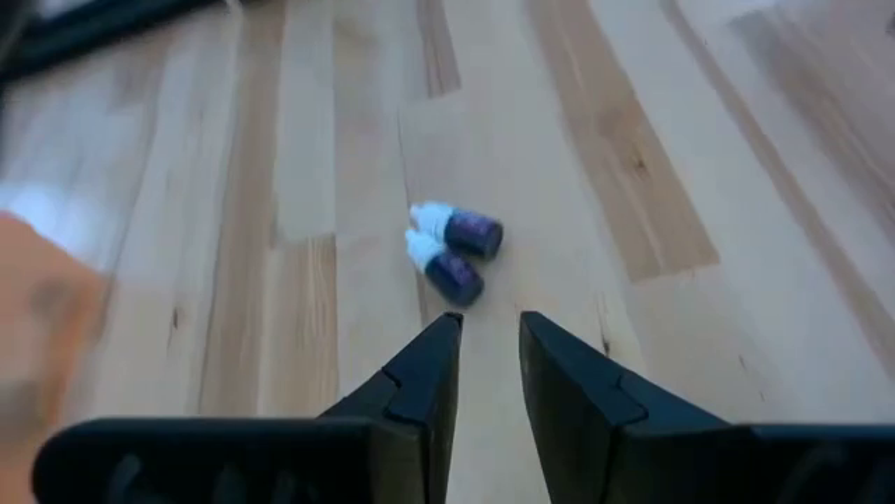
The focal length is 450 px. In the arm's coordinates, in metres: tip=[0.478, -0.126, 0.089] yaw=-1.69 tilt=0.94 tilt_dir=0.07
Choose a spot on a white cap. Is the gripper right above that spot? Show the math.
White cap: at (434, 212)
Where the gripper would land: (532, 418)
Offset right in the image ≈ -0.037 m
Offset up in the image ≈ 0.095 m
Image right, in the arm's axes = (cos(yaw), sin(yaw)) = (cos(-1.69), sin(-1.69)) = (-0.119, -0.993)
Image up, in the arm's axes = (-sin(yaw), cos(yaw)) = (0.993, -0.119)
Move = offset right · image right + offset up · image up = -0.037 · (-0.119, -0.993) + 0.095 · (0.993, -0.119) = (0.099, 0.025) m
New position = tip + move = (0.478, -0.126) + (0.099, 0.025) = (0.577, -0.101) m
Distance to move = √(0.099² + 0.025²) = 0.102 m
Lined up (within 0.02 m)? 0.102 ≥ 0.02, so no
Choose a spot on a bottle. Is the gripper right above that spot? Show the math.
Bottle: at (445, 268)
Where the gripper would land: (532, 418)
Offset right in the image ≈ -0.031 m
Offset up in the image ≈ 0.063 m
Image right, in the arm's axes = (cos(yaw), sin(yaw)) = (cos(-1.69), sin(-1.69)) = (-0.119, -0.993)
Image up, in the arm's axes = (-sin(yaw), cos(yaw)) = (0.993, -0.119)
Move = offset right · image right + offset up · image up = -0.031 · (-0.119, -0.993) + 0.063 · (0.993, -0.119) = (0.066, 0.023) m
New position = tip + move = (0.478, -0.126) + (0.066, 0.023) = (0.544, -0.103) m
Distance to move = √(0.066² + 0.023²) = 0.070 m
Lined up (within 0.02 m)? 0.070 ≥ 0.02, so no
